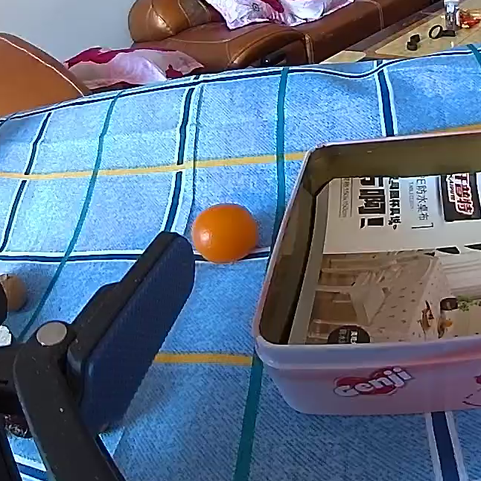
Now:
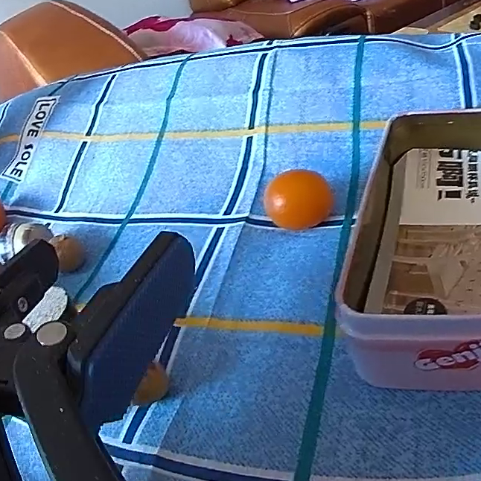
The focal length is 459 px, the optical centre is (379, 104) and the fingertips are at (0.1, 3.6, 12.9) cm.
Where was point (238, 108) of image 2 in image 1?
[167, 143]
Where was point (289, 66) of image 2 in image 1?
[214, 100]
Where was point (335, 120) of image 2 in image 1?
[259, 153]
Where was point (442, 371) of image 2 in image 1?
[364, 396]
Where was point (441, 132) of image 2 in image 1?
[361, 161]
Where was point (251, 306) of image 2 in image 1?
[183, 339]
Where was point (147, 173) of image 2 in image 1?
[83, 211]
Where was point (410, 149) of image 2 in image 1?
[332, 179]
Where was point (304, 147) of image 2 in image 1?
[230, 180]
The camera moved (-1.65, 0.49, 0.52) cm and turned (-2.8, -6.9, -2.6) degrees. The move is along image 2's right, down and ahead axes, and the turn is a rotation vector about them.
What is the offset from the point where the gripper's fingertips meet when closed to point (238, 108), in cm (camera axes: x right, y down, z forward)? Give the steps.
Match in image 1: (167, 143)
Lens distortion: too large to triangulate
Depth ~ 33.9 cm
Right of the camera ~ -10.8 cm
Down from the camera ~ 0.3 cm
Offset = (right, down, depth) - fingertips = (-10.8, 0.3, 33.9) - (0.1, 3.6, 12.9) = (-10.9, -3.3, 21.0) cm
Between the fingers? no
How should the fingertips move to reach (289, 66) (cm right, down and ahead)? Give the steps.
Match in image 1: (214, 100)
Lens distortion: too large to triangulate
Depth ~ 35.1 cm
Right of the camera = (x - centre x) * depth / focal length = (289 - 379) * 35.1 / 459 = -6.9 cm
Down from the camera = (y - centre y) * depth / focal length = (66 - 104) * 35.1 / 459 = -2.9 cm
Offset = (right, down, depth) - fingertips = (-6.9, -2.9, 35.1) - (0.1, 3.6, 12.9) = (-7.0, -6.5, 22.2) cm
Between the fingers? no
